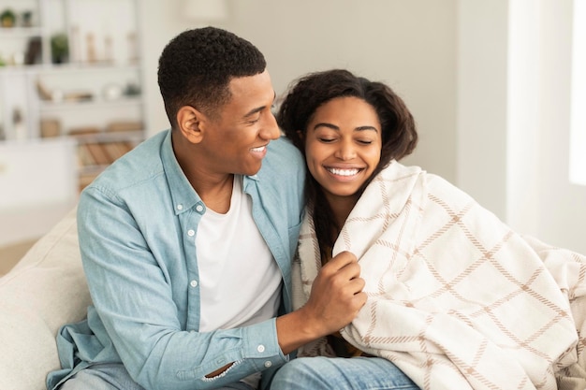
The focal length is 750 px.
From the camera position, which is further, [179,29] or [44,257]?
[179,29]

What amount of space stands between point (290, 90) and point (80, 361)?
86 cm

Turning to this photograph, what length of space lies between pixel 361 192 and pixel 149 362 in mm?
654

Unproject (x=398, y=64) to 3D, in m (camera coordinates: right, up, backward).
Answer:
(0.53, 0.65, -3.73)

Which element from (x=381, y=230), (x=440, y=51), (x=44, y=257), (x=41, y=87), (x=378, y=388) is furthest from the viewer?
(x=41, y=87)

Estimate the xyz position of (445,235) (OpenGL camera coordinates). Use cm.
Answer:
(35, -9, -170)

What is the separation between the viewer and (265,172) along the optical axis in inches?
69.0

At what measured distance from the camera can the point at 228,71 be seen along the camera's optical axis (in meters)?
1.56

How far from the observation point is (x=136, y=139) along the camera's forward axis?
620 centimetres

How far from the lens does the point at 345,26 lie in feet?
13.3

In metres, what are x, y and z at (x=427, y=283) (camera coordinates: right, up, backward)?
(0.29, -0.20, -1.64)

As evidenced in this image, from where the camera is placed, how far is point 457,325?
1.47m

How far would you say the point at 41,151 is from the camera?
232 inches

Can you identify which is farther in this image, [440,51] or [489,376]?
[440,51]

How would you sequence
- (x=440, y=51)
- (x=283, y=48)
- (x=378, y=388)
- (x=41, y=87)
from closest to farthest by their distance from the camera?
(x=378, y=388) < (x=440, y=51) < (x=283, y=48) < (x=41, y=87)

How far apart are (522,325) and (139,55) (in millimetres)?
5035

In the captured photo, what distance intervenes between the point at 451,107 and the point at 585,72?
0.79 m

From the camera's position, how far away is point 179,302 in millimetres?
1632

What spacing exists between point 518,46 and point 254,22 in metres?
2.54

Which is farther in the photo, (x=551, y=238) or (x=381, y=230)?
(x=551, y=238)

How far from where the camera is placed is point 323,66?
428cm

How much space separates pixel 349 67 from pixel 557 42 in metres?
1.39

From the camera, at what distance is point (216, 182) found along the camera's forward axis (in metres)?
1.70
